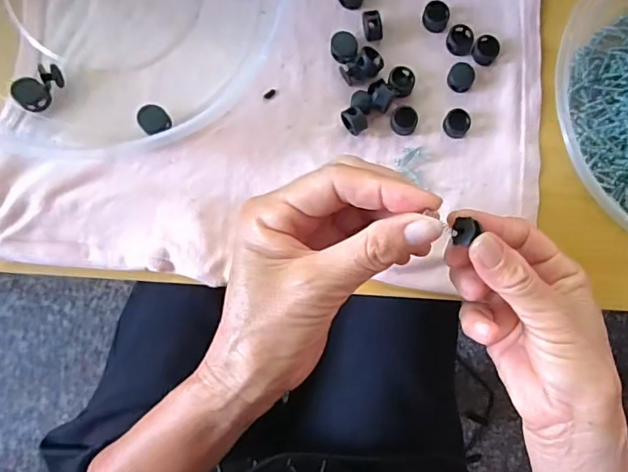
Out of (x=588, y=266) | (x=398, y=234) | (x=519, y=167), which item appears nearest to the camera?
(x=398, y=234)

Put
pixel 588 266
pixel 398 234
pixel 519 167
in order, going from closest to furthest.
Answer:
pixel 398 234, pixel 519 167, pixel 588 266

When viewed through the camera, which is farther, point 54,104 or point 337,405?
point 337,405

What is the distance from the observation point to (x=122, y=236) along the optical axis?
319mm

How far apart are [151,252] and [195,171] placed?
2.22 inches

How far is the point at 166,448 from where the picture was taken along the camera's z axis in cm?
24.0

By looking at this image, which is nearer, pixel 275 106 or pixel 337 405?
pixel 275 106

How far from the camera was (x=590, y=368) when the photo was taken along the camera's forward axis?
21.2 cm

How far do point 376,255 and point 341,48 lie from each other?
17.2 centimetres

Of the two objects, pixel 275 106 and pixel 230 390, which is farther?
pixel 275 106

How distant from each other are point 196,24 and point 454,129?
175mm

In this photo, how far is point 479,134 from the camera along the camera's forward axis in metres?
0.321

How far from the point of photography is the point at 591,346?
0.711 feet

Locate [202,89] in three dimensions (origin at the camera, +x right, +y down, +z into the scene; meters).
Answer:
(-0.064, -0.088, 0.333)

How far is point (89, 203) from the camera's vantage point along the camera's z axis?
0.322m

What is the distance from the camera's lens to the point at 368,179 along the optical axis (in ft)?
0.695

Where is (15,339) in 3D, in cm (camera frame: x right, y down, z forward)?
(-44.7, 16.7, 84.0)

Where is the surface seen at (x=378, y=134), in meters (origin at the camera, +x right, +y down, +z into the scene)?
(0.045, -0.065, 0.324)

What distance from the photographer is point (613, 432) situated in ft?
0.702

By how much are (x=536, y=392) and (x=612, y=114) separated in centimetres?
19.9

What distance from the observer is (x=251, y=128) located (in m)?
0.329

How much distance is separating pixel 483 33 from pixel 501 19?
0.020 m
